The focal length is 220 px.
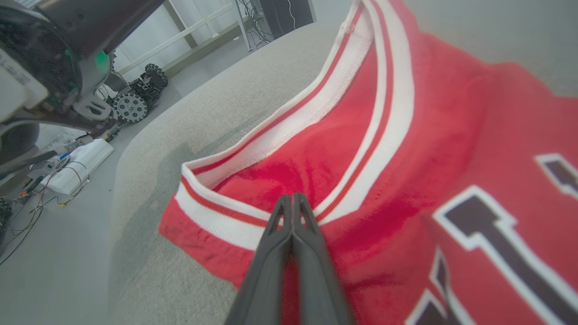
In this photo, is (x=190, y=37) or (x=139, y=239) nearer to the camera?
(x=139, y=239)

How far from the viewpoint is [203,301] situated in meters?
0.135

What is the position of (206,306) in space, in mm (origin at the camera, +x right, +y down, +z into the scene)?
(-50, 76, 133)

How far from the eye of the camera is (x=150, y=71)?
1764 millimetres

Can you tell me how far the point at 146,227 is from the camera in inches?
8.32

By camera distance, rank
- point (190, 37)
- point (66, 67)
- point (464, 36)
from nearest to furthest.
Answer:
point (66, 67) < point (464, 36) < point (190, 37)

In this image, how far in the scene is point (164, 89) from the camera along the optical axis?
190.0 centimetres

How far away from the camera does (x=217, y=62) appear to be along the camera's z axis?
6.029ft

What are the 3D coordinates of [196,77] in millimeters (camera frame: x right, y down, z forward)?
(-742, -828, 1776)

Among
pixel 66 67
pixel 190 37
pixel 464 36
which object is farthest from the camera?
pixel 190 37

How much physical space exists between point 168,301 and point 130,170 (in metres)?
0.212

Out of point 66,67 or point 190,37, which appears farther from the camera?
point 190,37

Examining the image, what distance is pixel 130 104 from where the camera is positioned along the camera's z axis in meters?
1.577

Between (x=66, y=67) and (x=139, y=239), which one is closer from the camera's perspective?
(x=66, y=67)

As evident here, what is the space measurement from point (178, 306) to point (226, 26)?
8.250 feet

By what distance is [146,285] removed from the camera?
0.554ft

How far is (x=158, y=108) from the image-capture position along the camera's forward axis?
5.369ft

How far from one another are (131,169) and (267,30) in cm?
152.2

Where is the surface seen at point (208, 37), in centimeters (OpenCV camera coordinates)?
(-75.0, -134.2, 205.7)

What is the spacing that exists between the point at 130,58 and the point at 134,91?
0.473 metres

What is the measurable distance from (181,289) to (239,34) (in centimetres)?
238.3

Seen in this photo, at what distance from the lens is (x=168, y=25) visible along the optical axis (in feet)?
6.132

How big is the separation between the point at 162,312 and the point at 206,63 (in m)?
2.222
